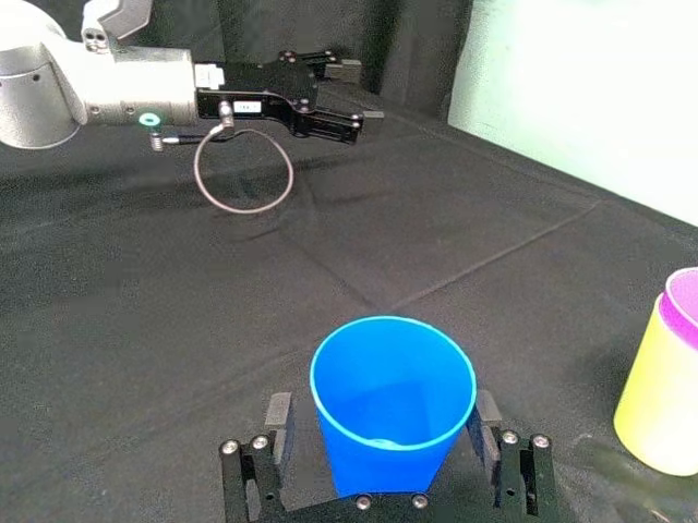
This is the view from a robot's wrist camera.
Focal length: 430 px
From the look of it, the blue cup located at (394, 420) is 22 cm from the camera.
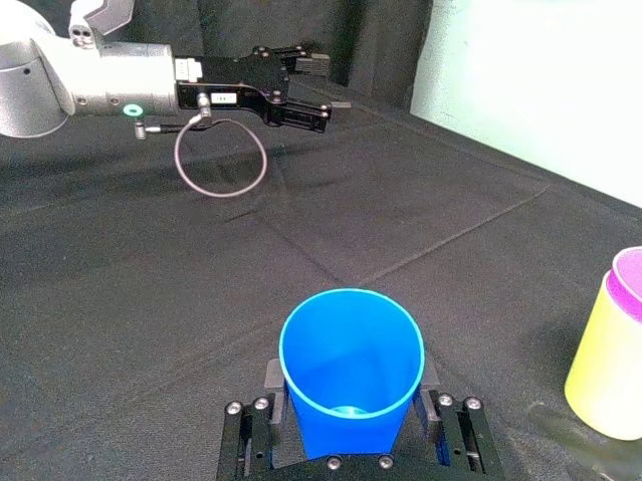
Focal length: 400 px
From the look of it, the blue cup located at (352, 373) is 20 cm from the camera.
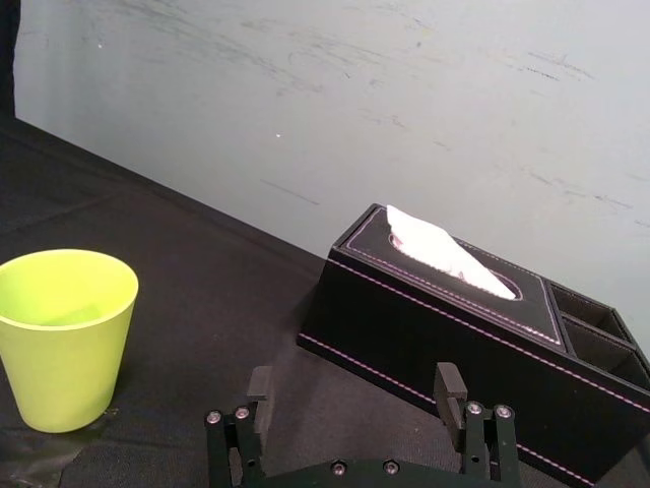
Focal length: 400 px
From the look of it, the spot at pixel (375, 415) is 29 cm from the camera.
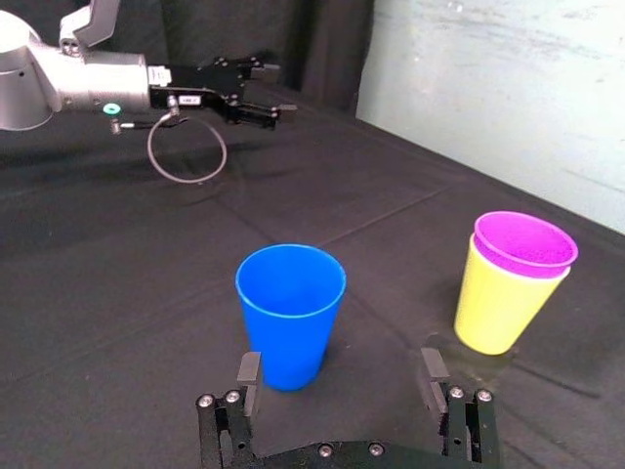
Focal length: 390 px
From the look of it, the spot at pixel (424, 186) is 51 cm from the camera.
